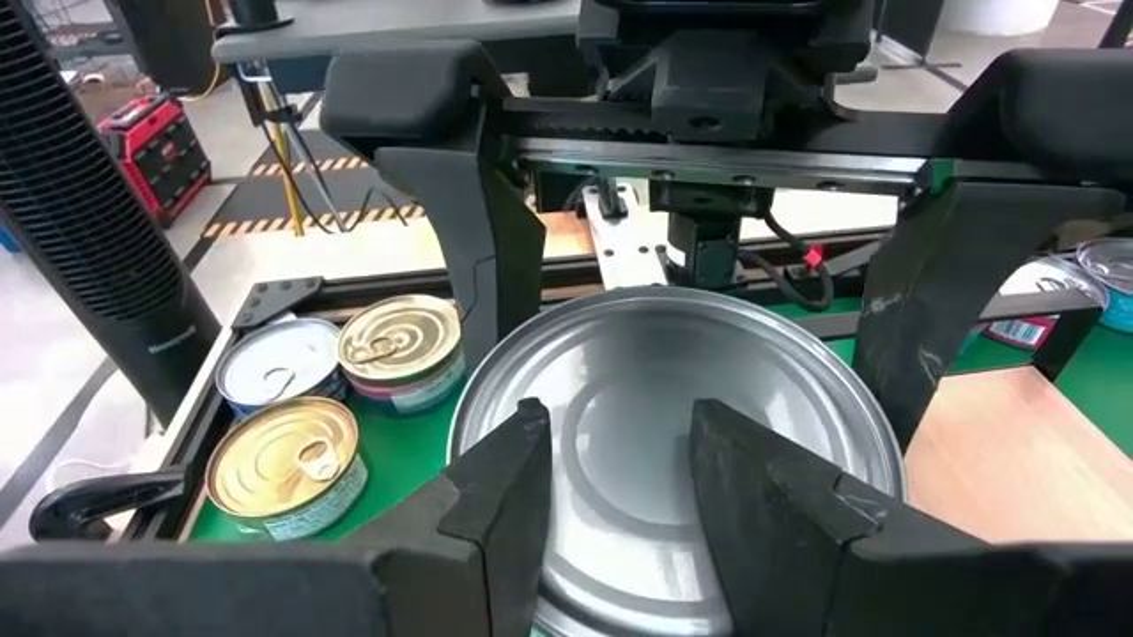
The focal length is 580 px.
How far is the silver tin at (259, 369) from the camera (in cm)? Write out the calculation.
Actual size ≈ 6.8 cm
Opposite edges: (217, 378), (335, 355)
Size in pixels = sqrt((335 - 217)^2 + (378 - 355)^2) = 120 px
Distance from the camera = focal length * actual size / size in pixels = 580 * 6.8 / 120 = 32.9 cm
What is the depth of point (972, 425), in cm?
31.0
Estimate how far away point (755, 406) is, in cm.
10.9
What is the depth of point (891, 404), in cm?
11.3
